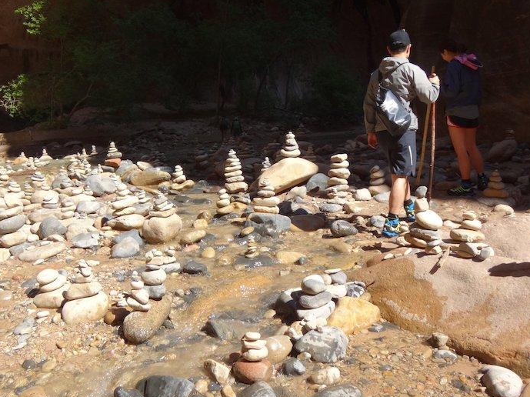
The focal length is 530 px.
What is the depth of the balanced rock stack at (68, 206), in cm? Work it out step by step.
Opposite edges: (68, 196), (68, 218)
Real span ~ 27.0 cm
Apparent span = 218 - 196 = 22 px
Distance = focal length * real span / apparent span = 530 * 27.0 / 22 = 650.5 cm
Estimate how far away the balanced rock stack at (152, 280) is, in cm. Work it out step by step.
Opposite edges: (154, 264), (154, 300)
Real span ~ 26.8 cm
Apparent span = 300 - 264 = 36 px
Distance = focal length * real span / apparent span = 530 * 26.8 / 36 = 394.6 cm
